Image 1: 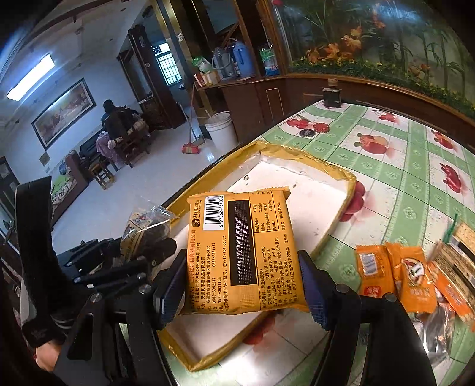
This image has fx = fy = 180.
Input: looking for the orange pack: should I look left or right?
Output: right
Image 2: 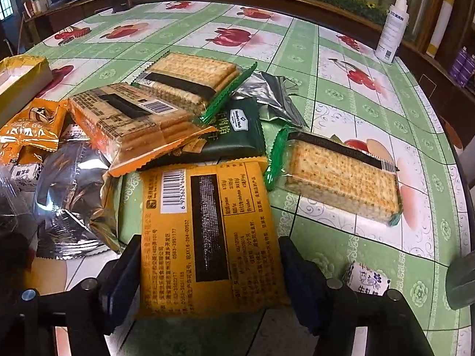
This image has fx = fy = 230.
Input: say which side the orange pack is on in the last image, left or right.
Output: left
